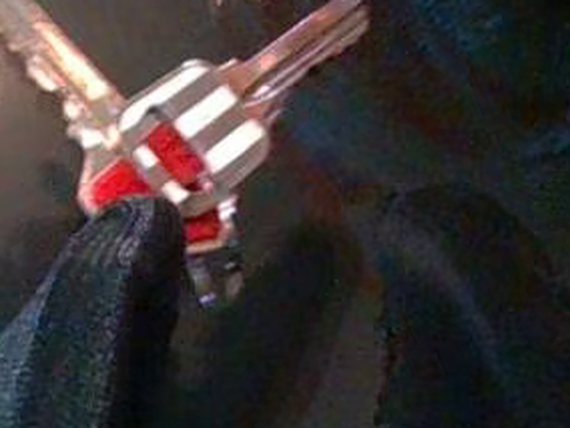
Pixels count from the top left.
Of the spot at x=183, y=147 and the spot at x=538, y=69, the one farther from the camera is the spot at x=538, y=69.
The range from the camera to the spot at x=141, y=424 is 0.068m.
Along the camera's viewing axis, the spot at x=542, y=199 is 0.139m out.
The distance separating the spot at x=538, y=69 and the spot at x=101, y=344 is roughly 0.100m.
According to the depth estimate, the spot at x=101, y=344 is 0.069m from the camera.
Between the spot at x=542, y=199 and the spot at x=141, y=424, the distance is 0.091m.
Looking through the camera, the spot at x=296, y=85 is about 0.127m away.
